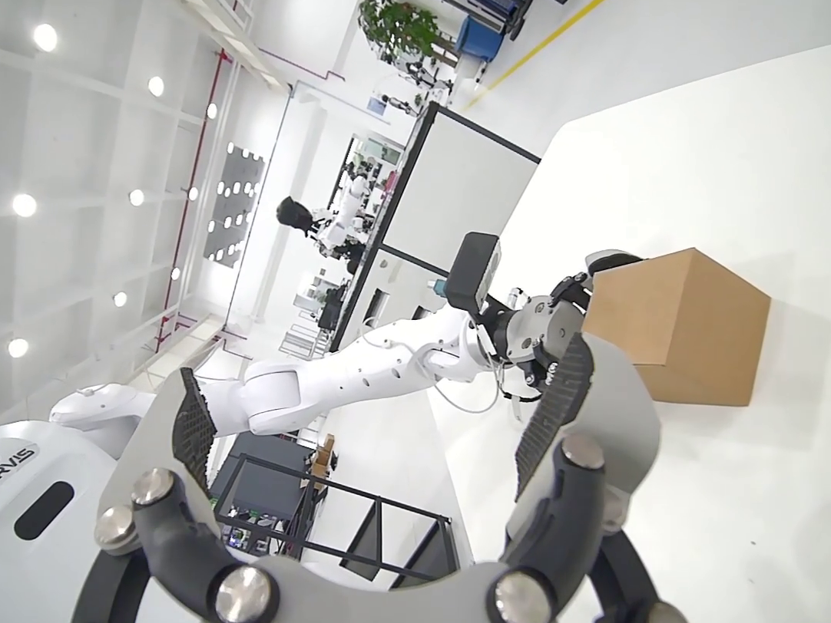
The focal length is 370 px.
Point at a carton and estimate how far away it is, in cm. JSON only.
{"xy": [690, 325], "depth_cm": 21.4}
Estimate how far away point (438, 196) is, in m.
0.970
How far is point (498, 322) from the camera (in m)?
0.400
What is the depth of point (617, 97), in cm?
163.8
